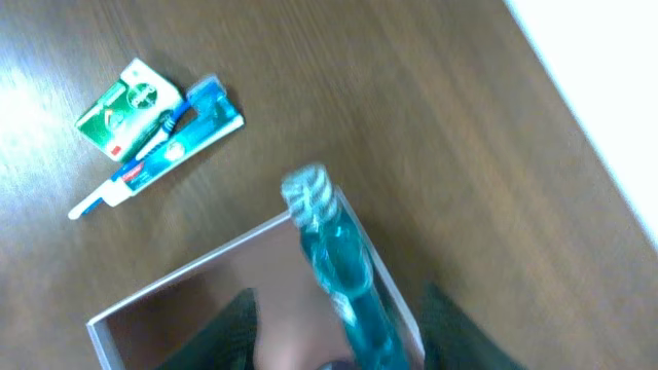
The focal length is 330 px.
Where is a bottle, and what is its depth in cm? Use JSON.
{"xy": [332, 241], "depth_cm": 21.7}
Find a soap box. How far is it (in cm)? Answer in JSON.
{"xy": [119, 122], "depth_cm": 30.5}
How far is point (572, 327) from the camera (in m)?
0.325
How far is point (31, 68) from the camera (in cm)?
33.9
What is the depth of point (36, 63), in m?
0.340
